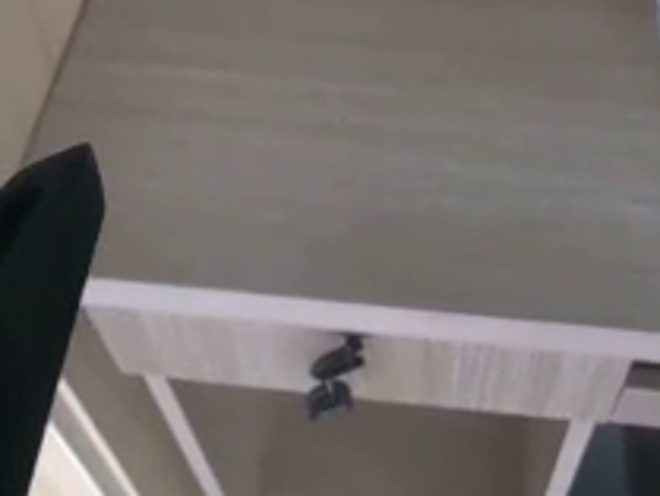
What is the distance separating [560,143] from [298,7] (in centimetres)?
17.1

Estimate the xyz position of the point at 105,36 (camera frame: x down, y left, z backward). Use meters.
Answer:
(-0.118, 0.123, -0.591)

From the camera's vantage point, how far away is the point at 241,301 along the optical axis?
50.1 cm

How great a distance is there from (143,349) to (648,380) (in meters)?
0.284

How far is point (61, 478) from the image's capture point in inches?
29.86

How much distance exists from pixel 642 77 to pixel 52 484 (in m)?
0.506

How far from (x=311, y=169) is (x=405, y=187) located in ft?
0.162

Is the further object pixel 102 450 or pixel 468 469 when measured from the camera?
pixel 468 469

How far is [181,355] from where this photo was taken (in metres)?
0.605

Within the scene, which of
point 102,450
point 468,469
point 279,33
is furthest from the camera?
point 468,469

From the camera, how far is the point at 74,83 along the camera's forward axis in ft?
1.878

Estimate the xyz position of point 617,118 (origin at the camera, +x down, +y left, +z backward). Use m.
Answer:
(-0.068, -0.153, -0.546)

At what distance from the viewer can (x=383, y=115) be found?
1.816 feet

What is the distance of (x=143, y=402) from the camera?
788 mm

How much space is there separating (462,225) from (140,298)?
159 mm

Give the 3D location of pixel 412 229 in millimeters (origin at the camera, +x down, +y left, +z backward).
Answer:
(-9, -41, -513)

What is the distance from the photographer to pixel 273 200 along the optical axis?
526 millimetres

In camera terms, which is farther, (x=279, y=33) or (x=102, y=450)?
(x=102, y=450)

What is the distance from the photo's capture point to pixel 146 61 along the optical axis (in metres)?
0.579

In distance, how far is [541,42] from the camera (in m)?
0.577

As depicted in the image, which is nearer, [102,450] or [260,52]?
[260,52]

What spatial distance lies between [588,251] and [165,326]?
228mm

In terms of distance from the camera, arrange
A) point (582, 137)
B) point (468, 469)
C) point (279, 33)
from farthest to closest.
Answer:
point (468, 469) > point (279, 33) > point (582, 137)
